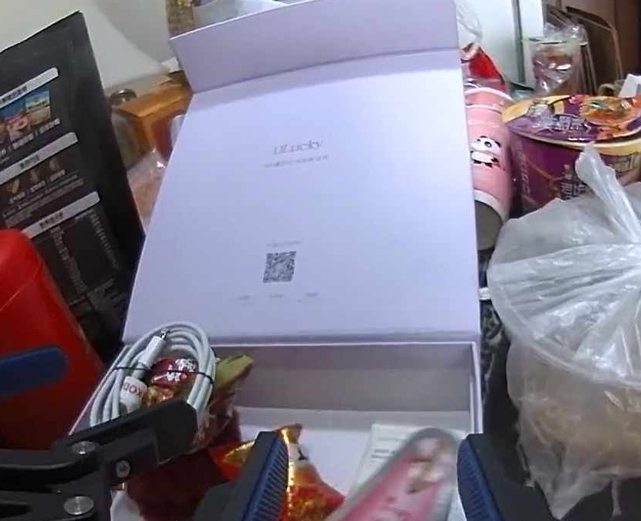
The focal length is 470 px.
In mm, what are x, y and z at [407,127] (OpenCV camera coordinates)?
(55, -87, 298)

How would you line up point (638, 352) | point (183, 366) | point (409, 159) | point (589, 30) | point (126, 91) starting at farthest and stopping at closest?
point (589, 30) > point (126, 91) > point (409, 159) > point (183, 366) > point (638, 352)

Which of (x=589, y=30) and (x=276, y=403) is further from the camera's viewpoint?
(x=589, y=30)

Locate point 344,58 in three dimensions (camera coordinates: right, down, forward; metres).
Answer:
(0.015, -0.159, 0.349)

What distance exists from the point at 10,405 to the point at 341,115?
0.30 m

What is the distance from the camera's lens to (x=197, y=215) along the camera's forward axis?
319 millimetres

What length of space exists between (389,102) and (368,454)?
0.748ft

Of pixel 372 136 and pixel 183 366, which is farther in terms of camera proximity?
pixel 372 136

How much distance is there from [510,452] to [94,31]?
25.02 inches

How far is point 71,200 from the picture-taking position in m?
0.32

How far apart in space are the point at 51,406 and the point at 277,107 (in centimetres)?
26.5

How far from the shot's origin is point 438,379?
0.24m

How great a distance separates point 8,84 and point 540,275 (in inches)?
14.98

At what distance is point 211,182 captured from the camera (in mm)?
330

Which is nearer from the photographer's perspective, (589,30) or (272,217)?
(272,217)

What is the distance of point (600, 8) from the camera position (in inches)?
108.79

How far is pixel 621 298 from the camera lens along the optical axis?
6.74 inches

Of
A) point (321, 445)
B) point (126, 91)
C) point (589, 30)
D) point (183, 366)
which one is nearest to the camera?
point (183, 366)

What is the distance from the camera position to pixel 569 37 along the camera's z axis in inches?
21.74

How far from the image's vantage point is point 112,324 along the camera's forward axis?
0.36 metres

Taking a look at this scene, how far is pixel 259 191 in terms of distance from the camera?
0.31m

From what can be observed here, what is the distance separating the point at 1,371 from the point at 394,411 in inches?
8.40

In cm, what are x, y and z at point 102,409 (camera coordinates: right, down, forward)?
(-9.4, 6.0, 17.9)
